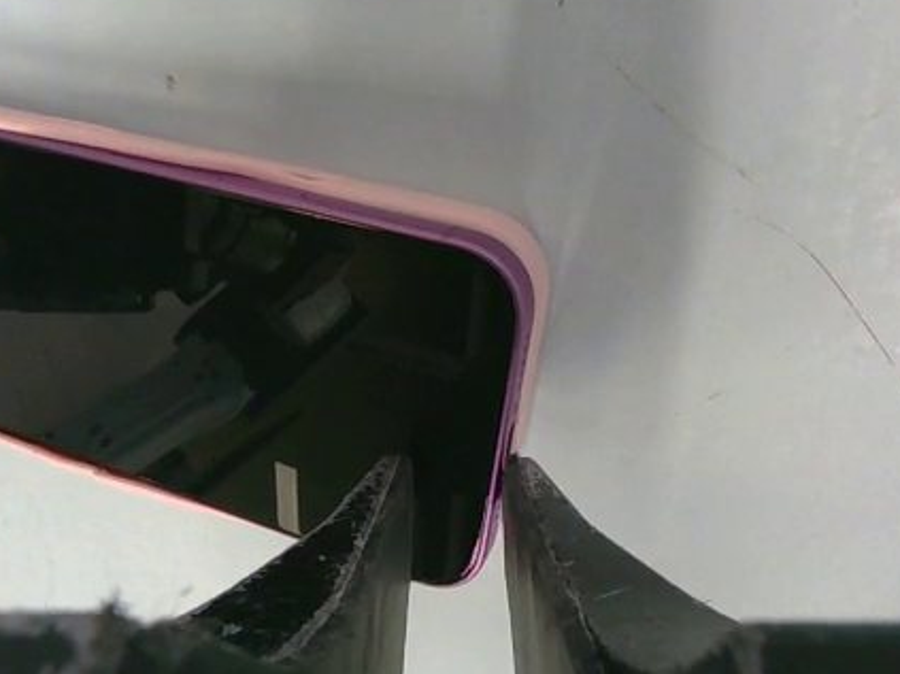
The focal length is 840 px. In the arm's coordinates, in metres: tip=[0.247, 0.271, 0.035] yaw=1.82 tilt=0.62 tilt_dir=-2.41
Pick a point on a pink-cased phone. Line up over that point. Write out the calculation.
Pink-cased phone: pixel (298, 190)
Spot straight below the gripper: (462, 436)
Error right in the picture ≈ -0.033 m
Error up in the picture ≈ 0.044 m
Picture right, in the arm's axes = (cos(yaw), sin(yaw)) = (cos(1.82), sin(1.82)) = (-0.247, 0.969)
Picture up, in the arm's axes = (-sin(yaw), cos(yaw)) = (-0.969, -0.247)
Move = error right × picture right + error up × picture up = -0.033 × (-0.247, 0.969) + 0.044 × (-0.969, -0.247) = (-0.034, -0.043) m
New position = tip + move = (0.247, 0.271) + (-0.034, -0.043) = (0.213, 0.228) m
Length of the move = √((-0.034)² + (-0.043)²) = 0.055 m
Lined up to begin with (within 0.02 m)? 0.055 ≥ 0.02, so no
